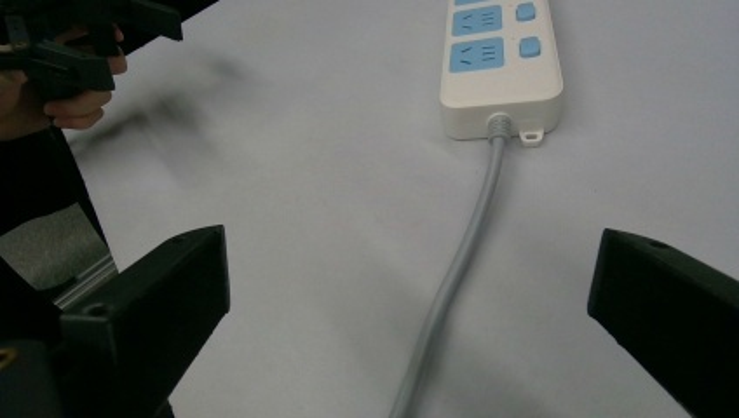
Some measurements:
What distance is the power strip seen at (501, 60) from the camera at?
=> 23.8 cm.
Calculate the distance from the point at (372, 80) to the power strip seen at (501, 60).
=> 11.1 cm.
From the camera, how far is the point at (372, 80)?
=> 31.4 cm.
